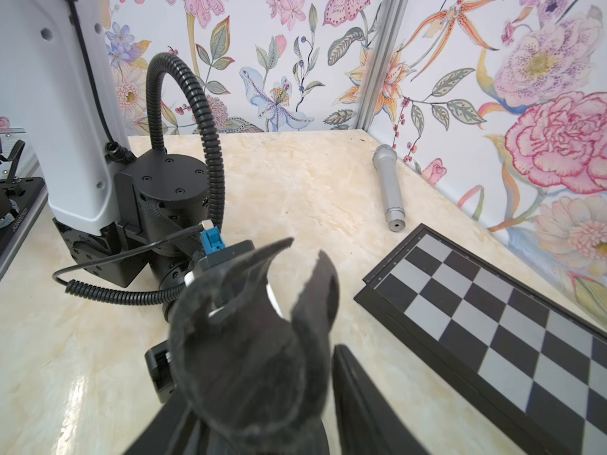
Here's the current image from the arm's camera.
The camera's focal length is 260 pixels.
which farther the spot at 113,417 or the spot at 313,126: spot at 313,126
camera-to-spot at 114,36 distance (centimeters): 46.0
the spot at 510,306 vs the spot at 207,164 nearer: spot at 207,164
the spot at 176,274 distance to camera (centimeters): 20.9
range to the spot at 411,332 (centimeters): 28.6
